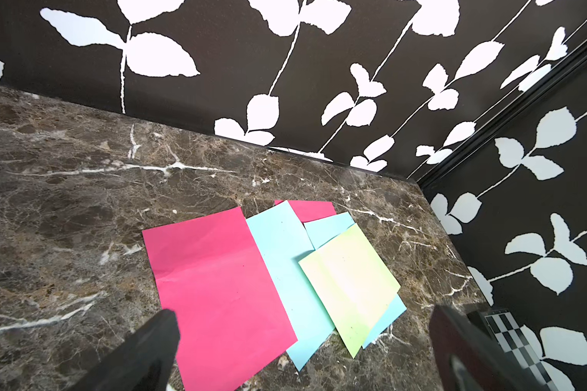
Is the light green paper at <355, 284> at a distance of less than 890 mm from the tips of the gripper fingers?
yep
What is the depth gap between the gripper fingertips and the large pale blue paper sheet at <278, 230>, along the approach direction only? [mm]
About 305 mm, forward only.
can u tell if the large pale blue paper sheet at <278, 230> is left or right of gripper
From what I can see, left.
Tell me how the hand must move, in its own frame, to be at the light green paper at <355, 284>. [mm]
The hand-frame displacement from the fingertips to the light green paper at <355, 284> is 100 mm to the right, 301 mm down and 273 mm forward.
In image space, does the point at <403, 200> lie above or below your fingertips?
In the photo, the point at <403, 200> is above the fingertips.
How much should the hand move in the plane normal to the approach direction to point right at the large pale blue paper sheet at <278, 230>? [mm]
It's 41 mm to the left and 208 mm down.
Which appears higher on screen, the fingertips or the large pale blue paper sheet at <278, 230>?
In the picture, the large pale blue paper sheet at <278, 230> appears higher than the fingertips.
